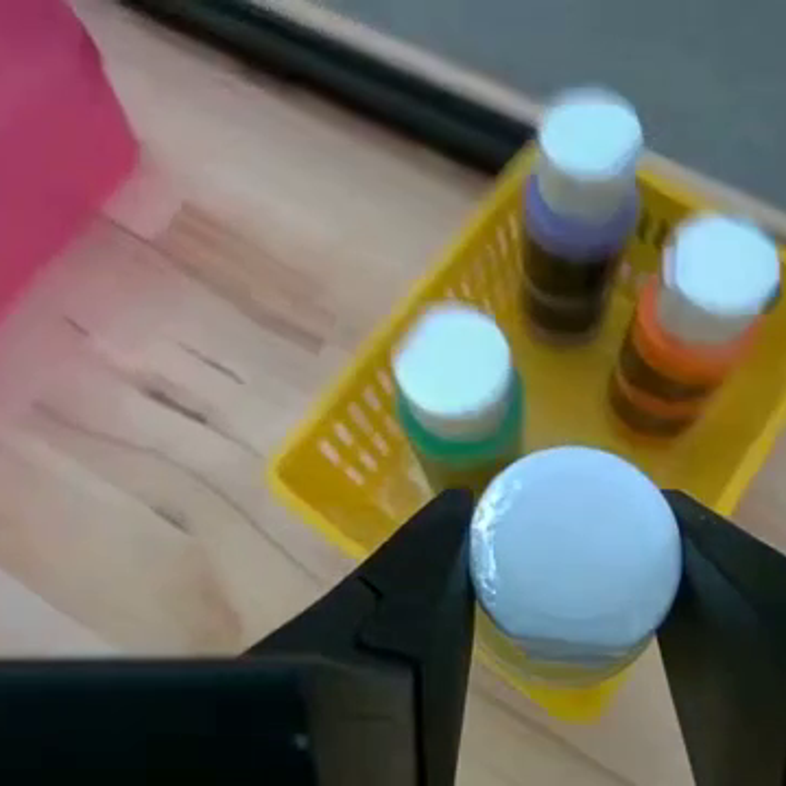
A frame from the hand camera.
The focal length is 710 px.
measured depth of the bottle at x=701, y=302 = 0.171 m.
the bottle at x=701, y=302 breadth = 0.031 m.
